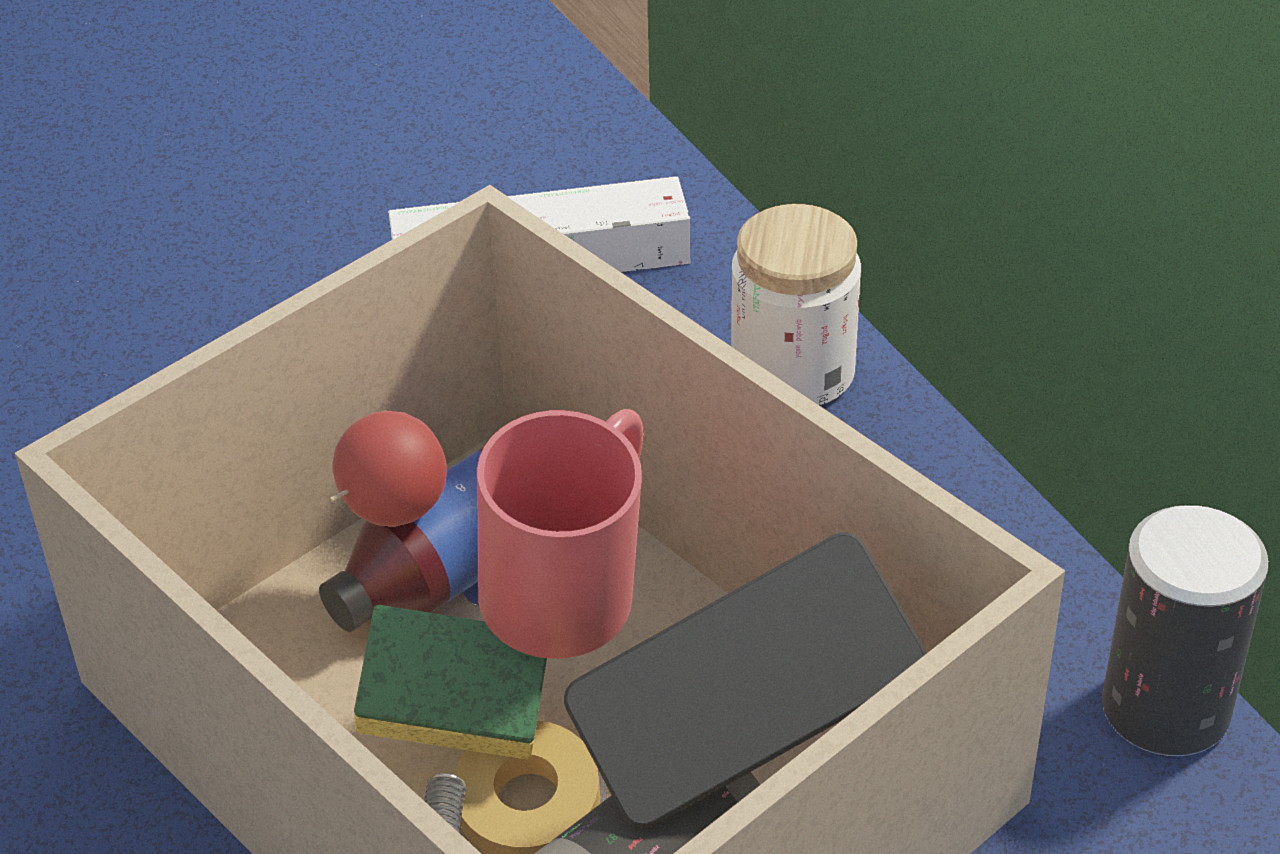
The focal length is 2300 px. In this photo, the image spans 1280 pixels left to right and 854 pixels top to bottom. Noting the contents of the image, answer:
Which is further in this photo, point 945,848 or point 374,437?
point 374,437

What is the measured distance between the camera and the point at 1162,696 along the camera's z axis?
1.136m

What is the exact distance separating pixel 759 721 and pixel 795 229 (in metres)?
0.367

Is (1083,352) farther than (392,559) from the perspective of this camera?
Yes

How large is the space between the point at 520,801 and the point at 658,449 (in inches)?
8.09

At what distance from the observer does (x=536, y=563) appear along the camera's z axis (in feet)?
3.504

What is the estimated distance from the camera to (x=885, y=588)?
1059 mm

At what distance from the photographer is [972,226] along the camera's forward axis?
191.5cm

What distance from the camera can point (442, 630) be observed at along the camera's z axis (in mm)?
1132

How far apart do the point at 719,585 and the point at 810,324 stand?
164 millimetres

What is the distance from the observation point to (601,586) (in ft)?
3.578

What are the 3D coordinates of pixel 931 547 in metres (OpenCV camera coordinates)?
(0.138, 0.057, 1.085)

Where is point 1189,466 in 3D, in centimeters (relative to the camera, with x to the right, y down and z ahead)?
(42.1, 3.0, 175.7)

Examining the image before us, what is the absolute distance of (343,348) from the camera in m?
1.217

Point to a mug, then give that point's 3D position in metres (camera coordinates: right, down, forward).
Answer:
(559, 492), at (-0.040, 0.033, 1.143)

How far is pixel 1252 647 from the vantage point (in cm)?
177.0

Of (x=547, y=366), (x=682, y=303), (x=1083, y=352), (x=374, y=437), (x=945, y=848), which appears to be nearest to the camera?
(x=945, y=848)

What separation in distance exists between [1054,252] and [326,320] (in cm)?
79.6
